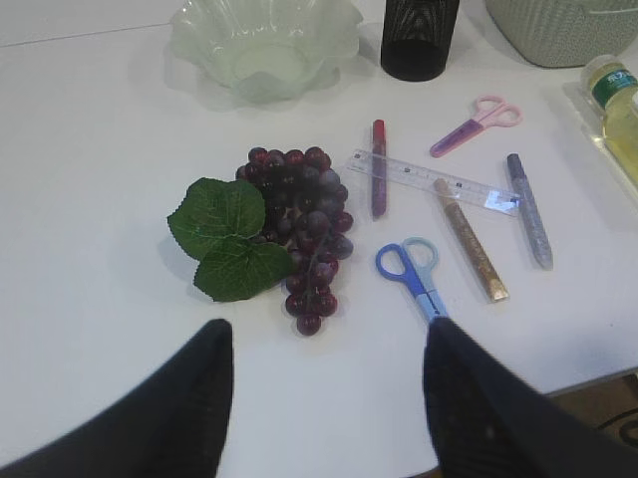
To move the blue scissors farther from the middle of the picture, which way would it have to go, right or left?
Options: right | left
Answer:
right
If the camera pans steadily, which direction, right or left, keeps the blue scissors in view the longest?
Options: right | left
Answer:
right
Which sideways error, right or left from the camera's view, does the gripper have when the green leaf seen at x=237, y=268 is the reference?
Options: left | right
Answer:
right
